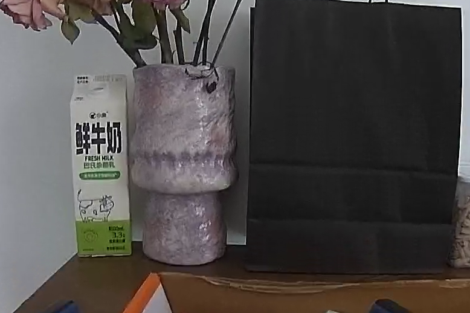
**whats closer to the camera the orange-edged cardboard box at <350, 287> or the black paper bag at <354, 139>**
orange-edged cardboard box

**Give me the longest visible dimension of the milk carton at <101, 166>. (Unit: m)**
0.23

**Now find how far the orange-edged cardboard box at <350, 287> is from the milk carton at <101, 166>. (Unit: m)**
0.35

